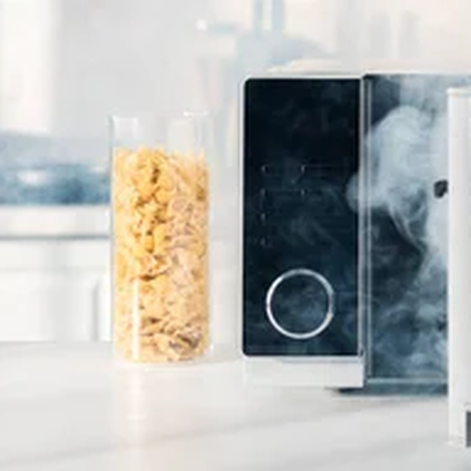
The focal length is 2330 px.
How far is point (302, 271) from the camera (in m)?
2.084
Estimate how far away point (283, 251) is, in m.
2.084
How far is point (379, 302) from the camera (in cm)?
207.0
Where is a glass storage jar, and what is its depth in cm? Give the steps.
Position in the image: (160, 239)
Edges: (160, 118), (160, 361)
Apparent size = 361 - 118 = 243 px
Actual size ~ 23.4 cm
Distance = focal length * actual size / apparent size = 2330 * 23.4 / 243 = 224.4 cm
